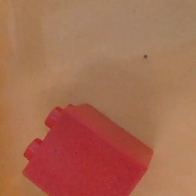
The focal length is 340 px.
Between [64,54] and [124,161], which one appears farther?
[64,54]

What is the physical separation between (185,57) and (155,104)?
2.5 cm

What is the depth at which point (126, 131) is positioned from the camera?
155 millimetres

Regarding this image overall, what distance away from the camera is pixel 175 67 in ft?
0.493

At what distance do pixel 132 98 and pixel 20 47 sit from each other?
0.195 feet

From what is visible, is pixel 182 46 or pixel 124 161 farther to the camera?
pixel 182 46

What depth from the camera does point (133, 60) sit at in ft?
0.505

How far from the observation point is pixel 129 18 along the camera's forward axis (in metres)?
0.153

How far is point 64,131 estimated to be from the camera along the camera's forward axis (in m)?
0.129

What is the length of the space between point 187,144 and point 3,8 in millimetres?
108

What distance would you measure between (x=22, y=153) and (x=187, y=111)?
8.0cm

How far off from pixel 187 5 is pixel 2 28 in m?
0.088

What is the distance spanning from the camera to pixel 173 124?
152 millimetres

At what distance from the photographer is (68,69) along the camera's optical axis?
0.524 feet

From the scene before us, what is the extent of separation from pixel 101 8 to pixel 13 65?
0.051 m

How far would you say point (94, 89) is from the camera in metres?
0.158

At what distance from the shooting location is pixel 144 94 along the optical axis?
6.05 inches

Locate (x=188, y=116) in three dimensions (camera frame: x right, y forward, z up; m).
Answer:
(0.040, 0.150, -0.008)

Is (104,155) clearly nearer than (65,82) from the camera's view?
Yes

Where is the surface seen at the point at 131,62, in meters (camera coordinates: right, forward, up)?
(0.015, 0.154, 0.016)

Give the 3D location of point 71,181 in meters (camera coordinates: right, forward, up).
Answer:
(-0.010, 0.129, -0.031)
